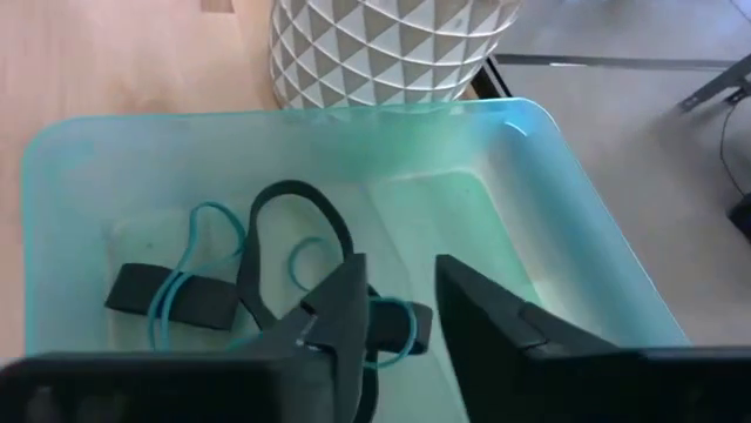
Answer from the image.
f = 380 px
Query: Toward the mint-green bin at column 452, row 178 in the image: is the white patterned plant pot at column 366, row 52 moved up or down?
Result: Down
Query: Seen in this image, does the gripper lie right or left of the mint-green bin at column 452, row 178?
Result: Left
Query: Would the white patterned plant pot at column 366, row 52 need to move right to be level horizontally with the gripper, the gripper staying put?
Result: Yes
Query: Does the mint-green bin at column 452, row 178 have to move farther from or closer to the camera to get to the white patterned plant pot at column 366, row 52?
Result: Closer
